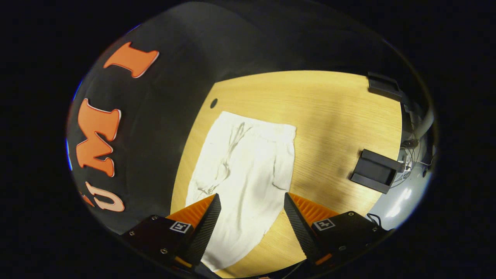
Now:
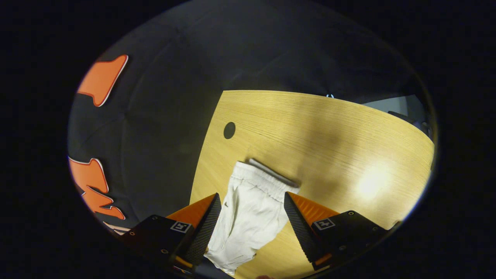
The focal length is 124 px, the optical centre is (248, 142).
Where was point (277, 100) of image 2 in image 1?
[242, 81]
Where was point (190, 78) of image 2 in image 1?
[194, 73]
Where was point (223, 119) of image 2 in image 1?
[212, 99]
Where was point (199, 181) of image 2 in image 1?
[189, 148]
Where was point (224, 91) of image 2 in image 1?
[215, 83]
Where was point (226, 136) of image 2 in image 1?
[212, 106]
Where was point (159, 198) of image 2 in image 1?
[154, 157]
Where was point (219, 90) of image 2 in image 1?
[212, 83]
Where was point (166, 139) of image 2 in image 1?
[172, 109]
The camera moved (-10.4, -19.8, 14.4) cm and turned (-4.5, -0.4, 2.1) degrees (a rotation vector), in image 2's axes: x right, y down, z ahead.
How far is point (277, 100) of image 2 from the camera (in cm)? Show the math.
Same point in image 1: (242, 81)
Lens distortion: too large to triangulate
Depth ≈ 28.1 cm
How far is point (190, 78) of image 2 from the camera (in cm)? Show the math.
Same point in image 1: (194, 73)
Lens distortion: too large to triangulate
Depth ≈ 32.4 cm
